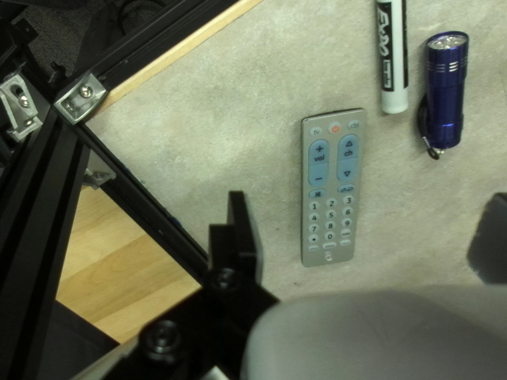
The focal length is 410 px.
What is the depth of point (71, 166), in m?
0.261
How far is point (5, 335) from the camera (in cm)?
15.6
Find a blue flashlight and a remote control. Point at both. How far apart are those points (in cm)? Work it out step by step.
Blue flashlight: at (440, 110), depth: about 30.6 cm
Remote control: at (332, 129), depth: about 30.7 cm
Gap in the image plane: about 8.1 cm
Depth gap = 30.7 - 30.6 = 0.1 cm
Distance = sqrt(gap in the image plane^2 + depth gap^2) = sqrt(8.1^2 + 0.1^2) = 8.1 cm
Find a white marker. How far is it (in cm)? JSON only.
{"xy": [396, 57], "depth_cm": 28.0}
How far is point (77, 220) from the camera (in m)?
0.361
